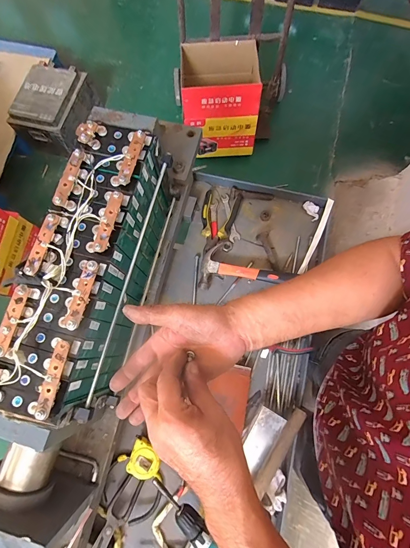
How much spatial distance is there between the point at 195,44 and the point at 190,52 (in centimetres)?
4.2

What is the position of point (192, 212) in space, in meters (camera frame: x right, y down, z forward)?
(-0.034, -0.167, 0.780)

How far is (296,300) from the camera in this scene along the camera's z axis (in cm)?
33.9

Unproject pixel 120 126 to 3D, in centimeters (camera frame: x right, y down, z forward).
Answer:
(-15.5, -27.1, 53.1)

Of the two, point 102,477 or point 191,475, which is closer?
point 191,475

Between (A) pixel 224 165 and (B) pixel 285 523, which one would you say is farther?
(A) pixel 224 165

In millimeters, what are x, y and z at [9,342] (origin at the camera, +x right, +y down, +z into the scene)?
(-291, 102, 427)

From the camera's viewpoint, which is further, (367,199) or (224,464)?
(367,199)

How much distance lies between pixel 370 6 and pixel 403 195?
5.245 feet

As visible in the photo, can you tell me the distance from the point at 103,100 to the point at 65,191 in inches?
60.16

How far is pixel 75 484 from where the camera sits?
1.836 feet

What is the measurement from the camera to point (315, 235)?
0.753 meters

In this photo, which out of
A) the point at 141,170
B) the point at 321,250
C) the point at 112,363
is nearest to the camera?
the point at 141,170

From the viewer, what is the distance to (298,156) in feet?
5.451

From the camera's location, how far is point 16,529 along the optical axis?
407mm

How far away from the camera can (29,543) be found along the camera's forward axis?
39.8cm

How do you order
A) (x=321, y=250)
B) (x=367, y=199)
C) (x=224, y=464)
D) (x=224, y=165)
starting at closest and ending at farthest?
(x=224, y=464) < (x=321, y=250) < (x=367, y=199) < (x=224, y=165)

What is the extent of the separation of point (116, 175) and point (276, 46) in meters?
1.351

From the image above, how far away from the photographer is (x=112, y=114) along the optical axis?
531mm

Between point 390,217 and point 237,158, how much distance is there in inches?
32.84

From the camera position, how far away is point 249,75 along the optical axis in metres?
1.467

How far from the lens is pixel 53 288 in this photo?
1.445 feet

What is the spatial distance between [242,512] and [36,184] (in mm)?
1870
